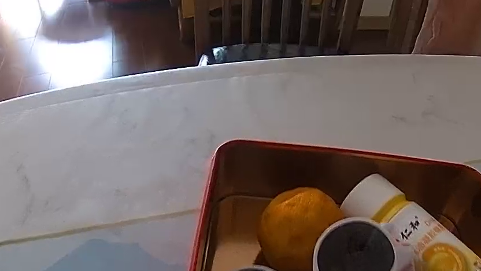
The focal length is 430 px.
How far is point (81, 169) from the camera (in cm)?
31.5
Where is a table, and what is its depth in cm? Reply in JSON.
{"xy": [75, 165], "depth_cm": 31.7}
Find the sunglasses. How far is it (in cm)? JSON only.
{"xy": [353, 257], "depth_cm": 22.3}
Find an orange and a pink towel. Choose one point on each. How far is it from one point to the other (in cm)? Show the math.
Orange: at (298, 229), depth: about 23.2 cm
Pink towel: at (458, 2), depth: about 82.6 cm
Difference in the image plane: about 58.8 cm
Depth difference = 82.6 - 23.2 = 59.4 cm
Distance = sqrt(difference in the image plane^2 + depth difference^2) = sqrt(58.8^2 + 59.4^2) = 83.6 cm
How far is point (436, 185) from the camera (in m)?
0.278
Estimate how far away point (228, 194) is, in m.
0.291
